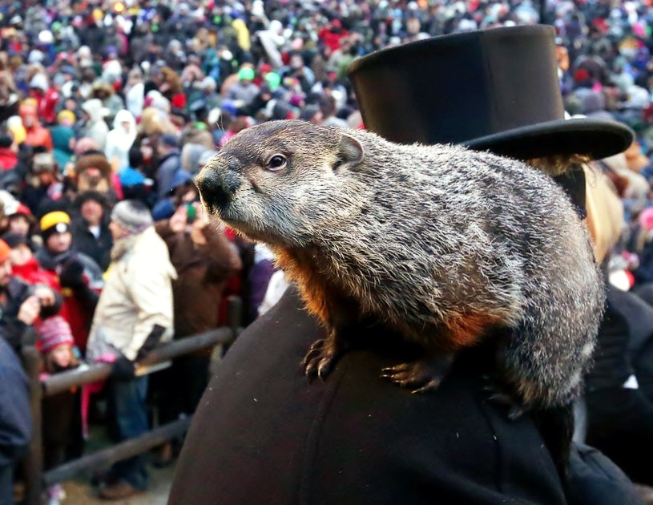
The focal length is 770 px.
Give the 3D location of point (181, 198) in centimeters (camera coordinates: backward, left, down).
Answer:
(-610, 114, -43)

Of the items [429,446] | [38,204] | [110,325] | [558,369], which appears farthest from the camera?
[38,204]

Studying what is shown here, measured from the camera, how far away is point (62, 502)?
511 cm

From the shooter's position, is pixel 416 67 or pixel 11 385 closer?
pixel 416 67

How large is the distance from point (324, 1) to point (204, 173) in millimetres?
23088

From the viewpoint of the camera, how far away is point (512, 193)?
1619 millimetres

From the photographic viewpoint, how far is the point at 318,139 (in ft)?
5.33

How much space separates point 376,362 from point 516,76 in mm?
932

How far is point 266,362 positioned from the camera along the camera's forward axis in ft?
5.23

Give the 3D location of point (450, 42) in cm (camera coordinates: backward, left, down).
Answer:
(-193, -31, -52)

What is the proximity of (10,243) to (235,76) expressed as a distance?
1096 cm

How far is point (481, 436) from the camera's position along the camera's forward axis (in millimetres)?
1341

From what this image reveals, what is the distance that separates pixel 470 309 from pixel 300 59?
16232 millimetres

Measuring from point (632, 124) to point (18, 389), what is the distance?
10.5 metres

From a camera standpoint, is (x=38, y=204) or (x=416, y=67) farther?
(x=38, y=204)

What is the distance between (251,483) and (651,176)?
8.09 m

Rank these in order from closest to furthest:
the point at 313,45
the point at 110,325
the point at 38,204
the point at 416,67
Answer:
the point at 416,67 → the point at 110,325 → the point at 38,204 → the point at 313,45

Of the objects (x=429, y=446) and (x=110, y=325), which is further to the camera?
(x=110, y=325)

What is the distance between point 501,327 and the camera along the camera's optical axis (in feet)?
5.05

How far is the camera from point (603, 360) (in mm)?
2969

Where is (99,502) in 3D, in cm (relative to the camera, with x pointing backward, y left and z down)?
(-518, 152, 167)

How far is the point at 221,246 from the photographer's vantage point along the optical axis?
5.57 m

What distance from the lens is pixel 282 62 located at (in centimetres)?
1798
